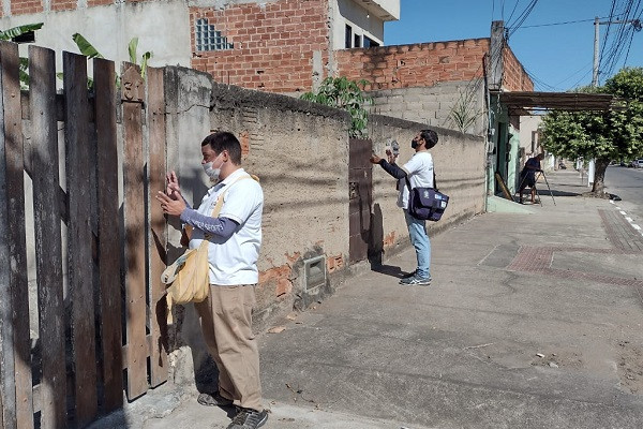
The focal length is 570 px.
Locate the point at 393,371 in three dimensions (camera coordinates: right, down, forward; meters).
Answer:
(0.52, 1.14, 4.13)

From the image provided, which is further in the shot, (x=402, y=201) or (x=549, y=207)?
(x=549, y=207)

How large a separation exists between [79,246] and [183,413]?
126 cm

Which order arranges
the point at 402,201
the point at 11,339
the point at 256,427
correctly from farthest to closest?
the point at 402,201, the point at 256,427, the point at 11,339

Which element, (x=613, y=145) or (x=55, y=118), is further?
(x=613, y=145)

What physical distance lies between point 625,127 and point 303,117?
59.8 feet

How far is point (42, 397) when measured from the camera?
2901 mm

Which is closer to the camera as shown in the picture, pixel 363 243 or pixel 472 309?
pixel 472 309

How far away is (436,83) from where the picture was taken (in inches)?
588

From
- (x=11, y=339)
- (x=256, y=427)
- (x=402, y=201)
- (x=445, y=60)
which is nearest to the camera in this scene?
(x=11, y=339)

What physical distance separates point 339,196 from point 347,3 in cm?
1104

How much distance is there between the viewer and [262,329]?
4.86 meters

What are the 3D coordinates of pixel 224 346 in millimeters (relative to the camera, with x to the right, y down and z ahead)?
(-561, 767, 3315)

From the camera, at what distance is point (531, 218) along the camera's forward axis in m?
14.1

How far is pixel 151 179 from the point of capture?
11.4ft

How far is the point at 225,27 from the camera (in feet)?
51.7

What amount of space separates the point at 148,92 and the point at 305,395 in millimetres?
2189

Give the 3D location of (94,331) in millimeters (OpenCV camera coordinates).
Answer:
(-1261, 653, 3188)

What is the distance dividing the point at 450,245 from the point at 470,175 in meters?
4.49

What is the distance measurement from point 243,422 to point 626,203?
2003 cm

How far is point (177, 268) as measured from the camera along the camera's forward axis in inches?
131

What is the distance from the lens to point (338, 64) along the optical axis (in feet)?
49.9

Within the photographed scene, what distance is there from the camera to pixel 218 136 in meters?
3.27
